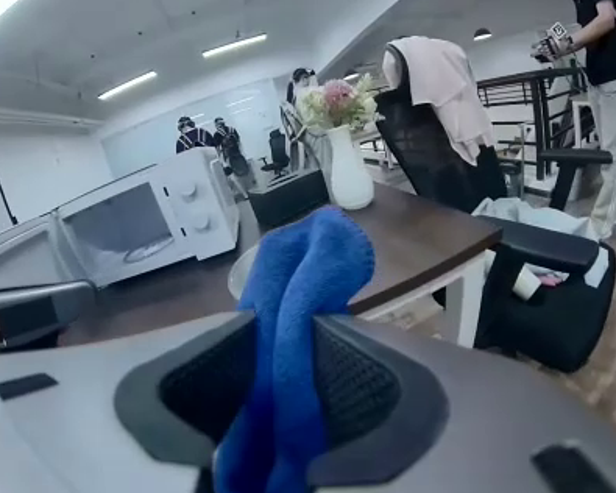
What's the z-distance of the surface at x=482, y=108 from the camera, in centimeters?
About 57.4 centimeters.
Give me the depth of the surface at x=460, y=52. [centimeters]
Looks like 52.6 centimeters.
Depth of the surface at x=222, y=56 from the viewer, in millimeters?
That's 3897 millimeters.
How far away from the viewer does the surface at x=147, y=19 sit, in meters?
Somewhere near 2.178 meters.
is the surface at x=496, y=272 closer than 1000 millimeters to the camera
Yes.
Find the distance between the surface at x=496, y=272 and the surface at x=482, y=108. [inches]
They're about 20.6 inches apart.
